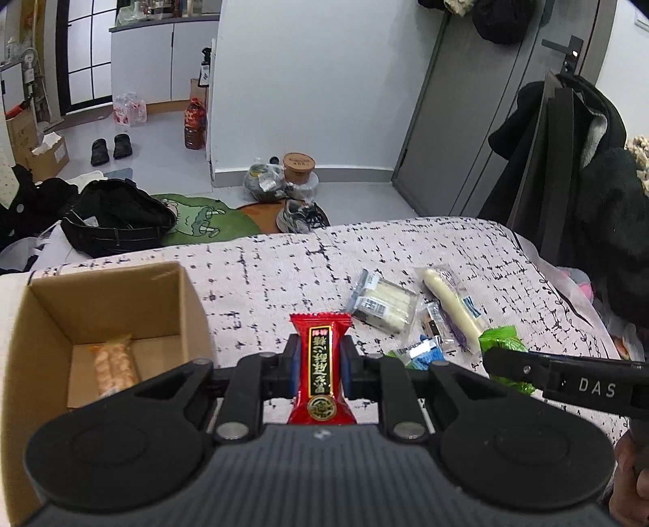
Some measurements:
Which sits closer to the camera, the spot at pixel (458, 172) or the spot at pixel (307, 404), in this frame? The spot at pixel (307, 404).
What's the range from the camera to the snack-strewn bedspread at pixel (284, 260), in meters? Approx. 0.361 m.
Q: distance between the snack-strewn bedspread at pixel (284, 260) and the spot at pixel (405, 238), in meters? Approx. 0.182 m.
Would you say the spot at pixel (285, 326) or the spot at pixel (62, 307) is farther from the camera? The spot at pixel (285, 326).
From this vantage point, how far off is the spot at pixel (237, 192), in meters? Approx. 1.262 m.
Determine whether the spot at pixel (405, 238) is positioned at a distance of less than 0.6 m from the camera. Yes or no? Yes.
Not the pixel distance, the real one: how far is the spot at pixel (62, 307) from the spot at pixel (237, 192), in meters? Approx. 1.142 m.
